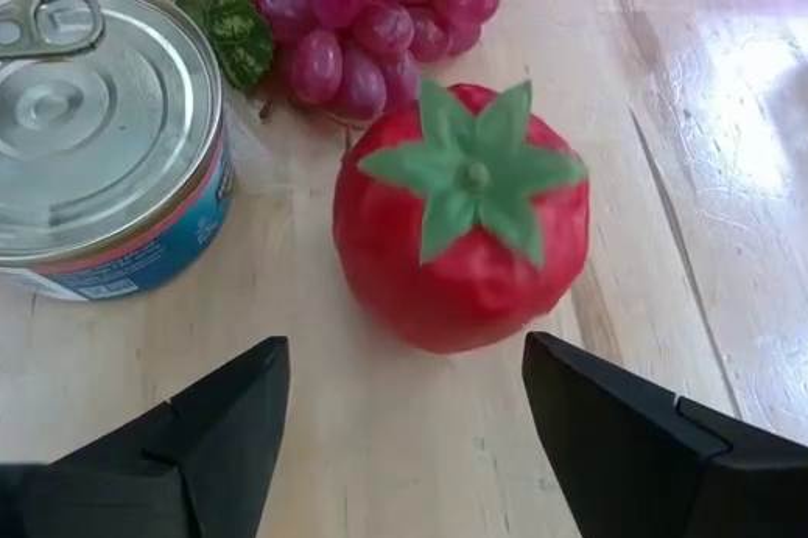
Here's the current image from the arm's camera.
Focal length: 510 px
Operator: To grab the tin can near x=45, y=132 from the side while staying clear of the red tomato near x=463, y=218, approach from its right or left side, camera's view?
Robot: Left.
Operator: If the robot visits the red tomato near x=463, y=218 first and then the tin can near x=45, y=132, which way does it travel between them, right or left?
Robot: Left.
